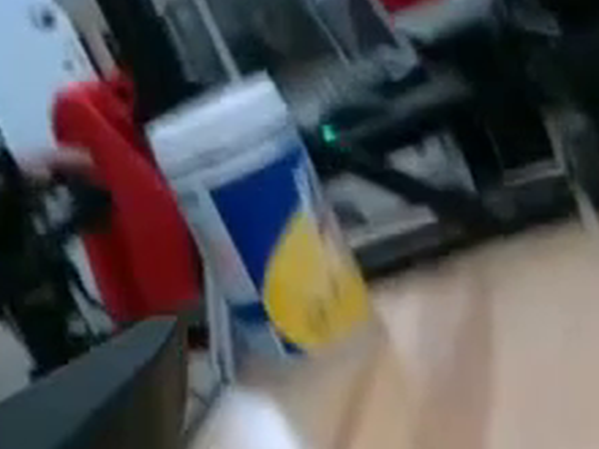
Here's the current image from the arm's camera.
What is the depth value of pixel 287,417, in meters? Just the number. 0.624
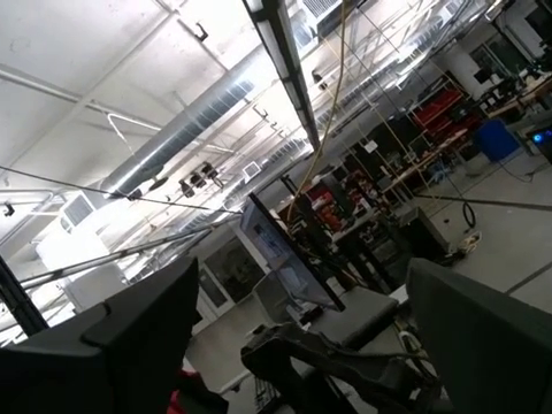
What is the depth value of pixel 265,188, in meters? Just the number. 5.493
